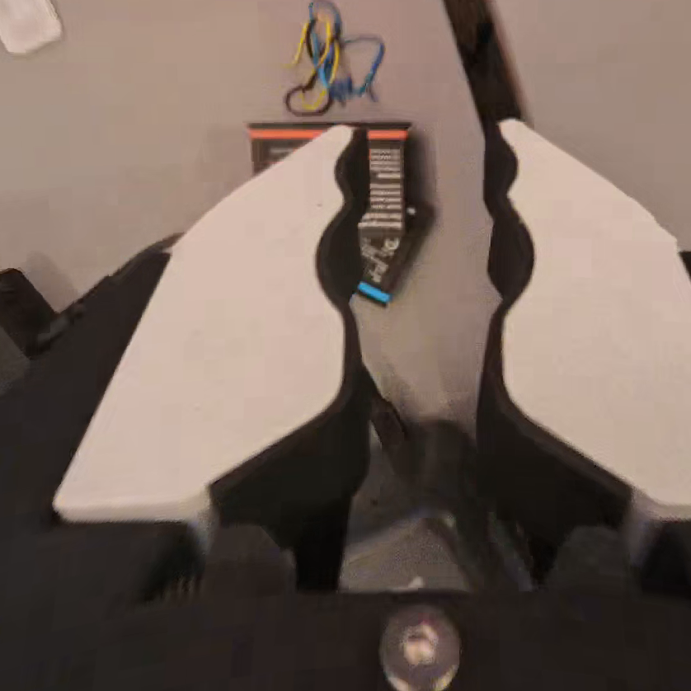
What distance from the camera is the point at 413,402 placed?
268mm

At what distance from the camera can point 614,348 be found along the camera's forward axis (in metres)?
0.08

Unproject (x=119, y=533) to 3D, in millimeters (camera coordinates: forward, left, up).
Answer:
(69, 20, -16)

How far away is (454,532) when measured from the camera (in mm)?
216

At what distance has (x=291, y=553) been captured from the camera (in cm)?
24.7

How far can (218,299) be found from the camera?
0.290 ft

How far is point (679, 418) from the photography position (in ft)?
0.23

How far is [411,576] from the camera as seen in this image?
8.77 inches

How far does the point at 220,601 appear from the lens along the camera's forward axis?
59mm

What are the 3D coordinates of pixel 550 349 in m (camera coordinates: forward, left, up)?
(0.078, -0.024, 0.000)

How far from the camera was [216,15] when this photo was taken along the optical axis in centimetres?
22.9

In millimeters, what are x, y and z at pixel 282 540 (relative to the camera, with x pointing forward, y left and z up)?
(81, 6, -20)
